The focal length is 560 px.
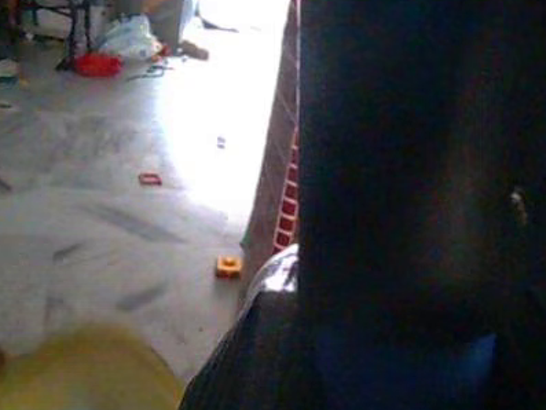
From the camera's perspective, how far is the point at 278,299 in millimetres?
72

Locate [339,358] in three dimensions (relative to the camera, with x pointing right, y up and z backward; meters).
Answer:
(0.008, -0.018, -0.065)

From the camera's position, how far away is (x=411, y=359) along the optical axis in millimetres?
61

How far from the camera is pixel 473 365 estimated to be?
0.062 meters

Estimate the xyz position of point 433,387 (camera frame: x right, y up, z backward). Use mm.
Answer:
(19, -21, -62)

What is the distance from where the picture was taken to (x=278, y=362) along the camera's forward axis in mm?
64

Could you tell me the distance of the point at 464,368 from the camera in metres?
0.062

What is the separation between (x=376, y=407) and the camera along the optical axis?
0.212ft

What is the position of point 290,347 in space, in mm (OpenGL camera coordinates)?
(2, -17, -66)

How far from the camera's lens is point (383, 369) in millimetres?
63

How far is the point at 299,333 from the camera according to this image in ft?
0.221

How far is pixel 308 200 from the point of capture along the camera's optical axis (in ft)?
0.204
